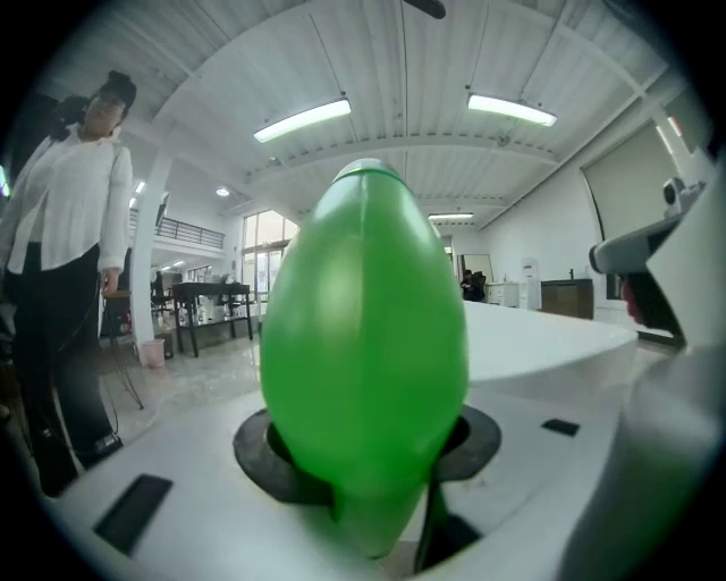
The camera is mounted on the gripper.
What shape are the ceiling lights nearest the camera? Long and narrow
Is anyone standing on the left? Yes, a person is standing on the left side.
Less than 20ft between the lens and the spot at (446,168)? Yep
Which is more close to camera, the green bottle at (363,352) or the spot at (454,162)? The green bottle at (363,352)
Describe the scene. A shiny green object fills the middle of a fisheye view, just above a white surface with black parts. Behind it is a bright, white-walled room with a metal ceiling, strip lights, tables and large windows. A person in a white shirt and dark trousers stands to one side.
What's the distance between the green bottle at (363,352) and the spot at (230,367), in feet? 6.7ft
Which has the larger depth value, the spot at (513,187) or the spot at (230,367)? The spot at (513,187)
